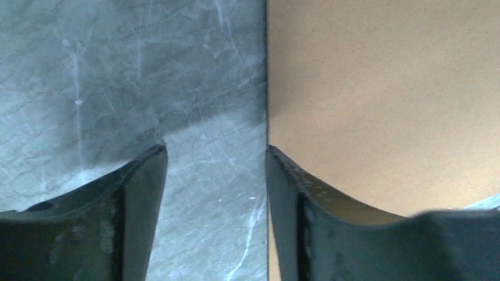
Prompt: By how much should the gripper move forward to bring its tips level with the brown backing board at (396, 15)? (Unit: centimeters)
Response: 5.6

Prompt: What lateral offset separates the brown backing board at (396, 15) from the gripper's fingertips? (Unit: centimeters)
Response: 9.2 right

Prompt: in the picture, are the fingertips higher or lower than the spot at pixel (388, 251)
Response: higher

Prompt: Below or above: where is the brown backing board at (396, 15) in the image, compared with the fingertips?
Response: above

